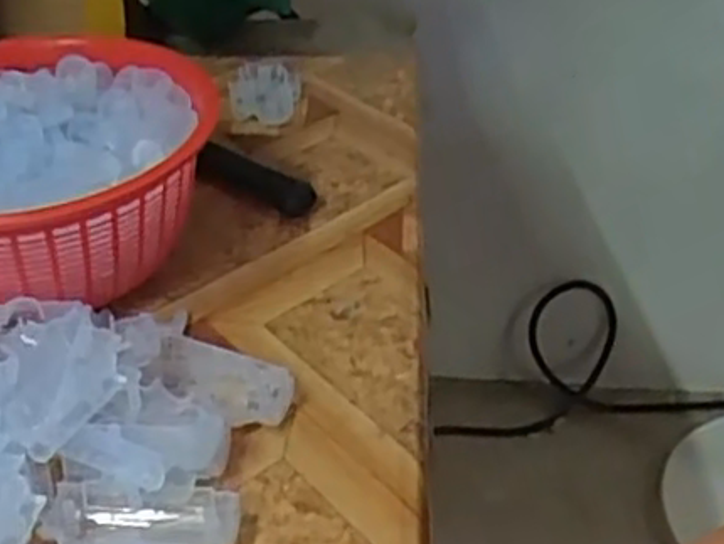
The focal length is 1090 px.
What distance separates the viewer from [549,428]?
4.987ft

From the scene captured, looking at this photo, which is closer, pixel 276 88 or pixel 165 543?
pixel 165 543

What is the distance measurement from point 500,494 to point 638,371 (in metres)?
0.258

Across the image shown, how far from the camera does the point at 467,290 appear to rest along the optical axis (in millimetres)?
1456

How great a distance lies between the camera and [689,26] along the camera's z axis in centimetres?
132.4

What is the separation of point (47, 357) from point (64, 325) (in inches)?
0.68

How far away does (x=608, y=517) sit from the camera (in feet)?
4.952

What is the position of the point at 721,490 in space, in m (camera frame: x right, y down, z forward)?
(0.458, 0.280, 1.451)

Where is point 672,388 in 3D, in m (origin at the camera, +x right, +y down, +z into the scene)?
(0.428, 0.160, 1.559)

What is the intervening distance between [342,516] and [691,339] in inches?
48.03

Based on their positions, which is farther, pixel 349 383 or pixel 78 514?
pixel 349 383

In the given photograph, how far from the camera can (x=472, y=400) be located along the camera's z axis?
1607mm

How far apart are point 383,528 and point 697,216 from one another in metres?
1.162

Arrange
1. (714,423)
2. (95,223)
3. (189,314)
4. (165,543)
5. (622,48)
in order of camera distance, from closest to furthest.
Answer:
(165,543) → (95,223) → (189,314) → (622,48) → (714,423)

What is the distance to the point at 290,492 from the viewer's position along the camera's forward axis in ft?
1.373

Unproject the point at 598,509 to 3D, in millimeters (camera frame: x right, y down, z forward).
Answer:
(316, 319, 1507)

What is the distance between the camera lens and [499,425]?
158.5cm

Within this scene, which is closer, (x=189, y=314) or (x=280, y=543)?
(x=280, y=543)

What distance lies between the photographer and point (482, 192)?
136.7cm

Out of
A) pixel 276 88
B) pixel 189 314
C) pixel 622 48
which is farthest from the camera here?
pixel 622 48

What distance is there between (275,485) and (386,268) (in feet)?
0.493

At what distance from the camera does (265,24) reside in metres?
0.813

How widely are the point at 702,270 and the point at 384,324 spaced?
1.093 metres
